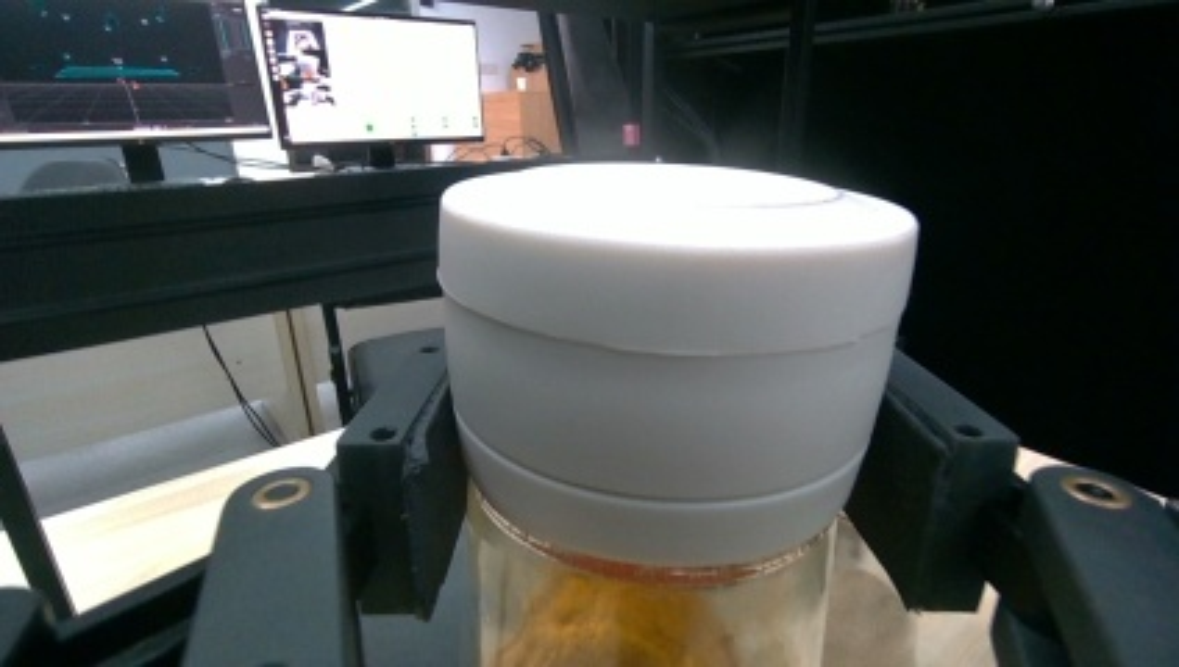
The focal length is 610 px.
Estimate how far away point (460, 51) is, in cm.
185.8
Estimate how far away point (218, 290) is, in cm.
28.3
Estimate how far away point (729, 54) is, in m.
1.38
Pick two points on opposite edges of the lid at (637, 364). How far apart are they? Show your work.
Actual size ≈ 5.4 cm
Edge pixels: (449, 364), (888, 364)
Apparent size = 888 - 449 = 439 px
